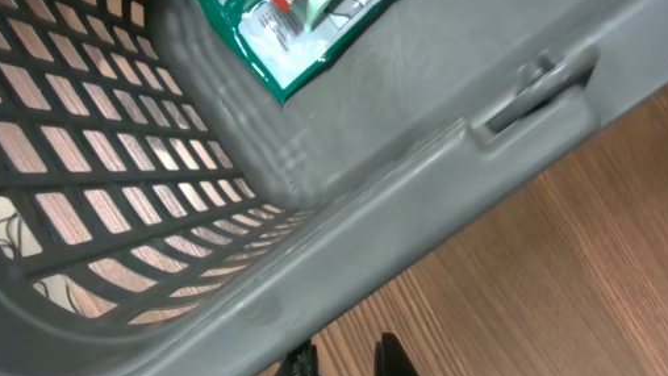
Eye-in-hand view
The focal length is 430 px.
(1) Taking 100 millimeters as the threshold, is the point at (429, 275) beyond it from the camera?
Options: Yes | No
Solution: Yes
(2) Are the camera and the point at (345, 168) less than 200 millimeters apart?
Options: No | Yes
Solution: No
(3) Camera-to-point at (225, 170) range?
Options: 326 millimeters | 150 millimeters
Solution: 326 millimeters
(4) What is the distance between the camera and the point at (176, 32)?
Options: 361 millimeters | 174 millimeters
Solution: 361 millimeters
